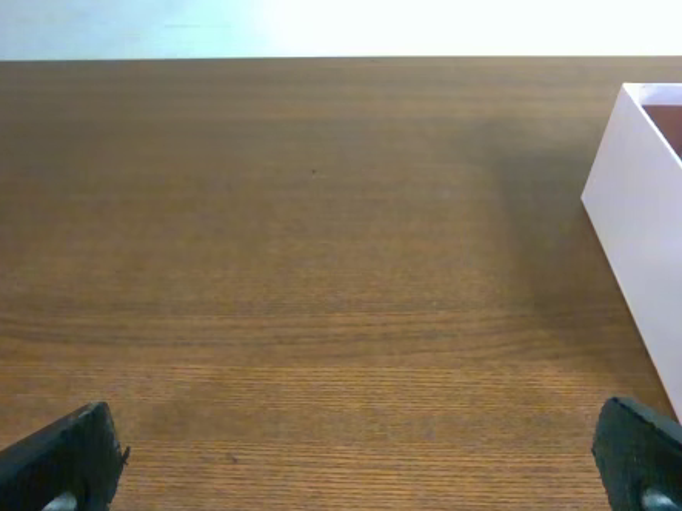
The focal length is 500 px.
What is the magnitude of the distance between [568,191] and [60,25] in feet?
1.931

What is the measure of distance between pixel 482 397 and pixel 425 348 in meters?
0.042

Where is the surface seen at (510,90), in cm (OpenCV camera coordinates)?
(17.7, -17.3, 51.2)

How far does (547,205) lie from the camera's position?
1.219ft

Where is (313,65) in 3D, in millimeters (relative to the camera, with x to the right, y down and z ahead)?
(-31, -219, 575)

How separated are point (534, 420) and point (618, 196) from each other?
0.526 feet

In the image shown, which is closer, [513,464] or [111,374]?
[513,464]

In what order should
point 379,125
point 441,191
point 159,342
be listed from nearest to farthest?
point 159,342
point 441,191
point 379,125

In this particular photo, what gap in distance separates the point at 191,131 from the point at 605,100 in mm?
409

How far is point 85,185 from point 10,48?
0.334m

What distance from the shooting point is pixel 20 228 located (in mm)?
380

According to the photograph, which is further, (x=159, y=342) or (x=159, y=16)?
(x=159, y=16)

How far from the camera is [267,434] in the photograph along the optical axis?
0.252 metres

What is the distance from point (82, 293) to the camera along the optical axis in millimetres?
329

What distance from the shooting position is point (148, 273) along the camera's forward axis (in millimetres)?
340

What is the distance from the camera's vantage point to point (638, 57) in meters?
0.560

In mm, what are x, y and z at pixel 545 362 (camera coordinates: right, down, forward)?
(114, 60, 273)

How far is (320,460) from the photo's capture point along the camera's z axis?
0.788 ft

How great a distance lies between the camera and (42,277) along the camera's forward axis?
0.341 meters

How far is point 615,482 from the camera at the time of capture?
0.289 feet

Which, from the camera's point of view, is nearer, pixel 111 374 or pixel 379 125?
pixel 111 374

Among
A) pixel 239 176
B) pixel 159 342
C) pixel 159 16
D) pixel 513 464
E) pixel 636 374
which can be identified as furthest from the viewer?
pixel 159 16

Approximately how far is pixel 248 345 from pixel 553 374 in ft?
0.561
